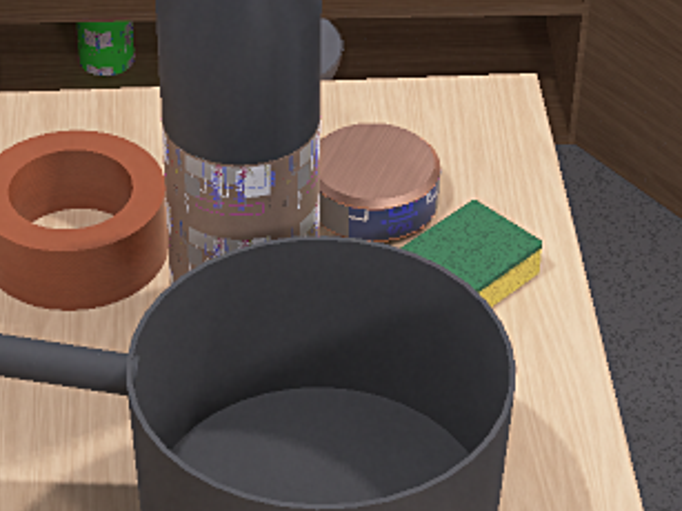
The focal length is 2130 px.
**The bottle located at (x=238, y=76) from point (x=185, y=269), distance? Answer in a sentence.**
The bottle located at (x=238, y=76) and point (x=185, y=269) sit about 15 cm from each other.

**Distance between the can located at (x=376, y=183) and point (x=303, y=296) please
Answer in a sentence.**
The direct distance between the can located at (x=376, y=183) and point (x=303, y=296) works out to 16 cm.

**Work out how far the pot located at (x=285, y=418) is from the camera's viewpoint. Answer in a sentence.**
Along the camera's viewing axis, the pot located at (x=285, y=418) is 122 cm out.

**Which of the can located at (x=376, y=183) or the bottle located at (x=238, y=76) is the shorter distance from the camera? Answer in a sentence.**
Looking at the can located at (x=376, y=183) and the bottle located at (x=238, y=76), what sits nearer the lens is the bottle.

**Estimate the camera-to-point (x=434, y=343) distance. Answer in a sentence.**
Point (x=434, y=343) has a depth from the camera of 118 cm.

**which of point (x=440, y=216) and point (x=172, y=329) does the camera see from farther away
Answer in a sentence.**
Of point (x=440, y=216) and point (x=172, y=329), the more remote from the camera is point (x=440, y=216).

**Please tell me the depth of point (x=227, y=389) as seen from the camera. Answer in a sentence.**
The depth of point (x=227, y=389) is 121 cm.

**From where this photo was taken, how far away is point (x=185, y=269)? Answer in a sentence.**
Point (x=185, y=269) sits 122 cm from the camera.

